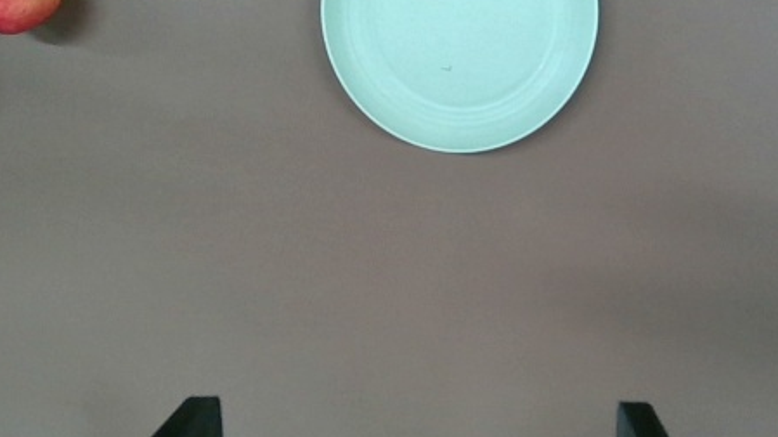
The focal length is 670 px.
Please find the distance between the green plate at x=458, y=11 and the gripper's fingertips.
44.6cm

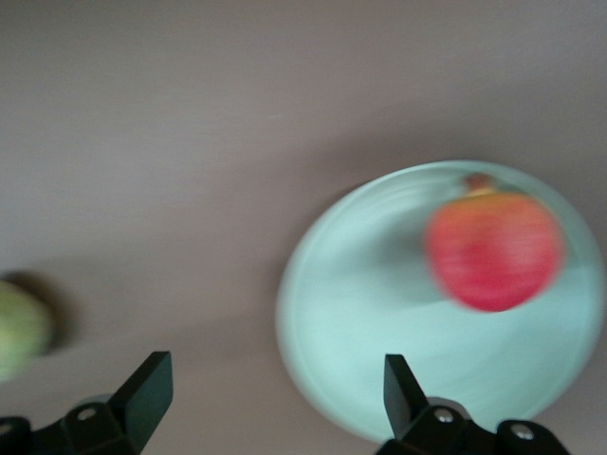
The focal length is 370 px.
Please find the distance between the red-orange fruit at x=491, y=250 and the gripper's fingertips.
14.0cm

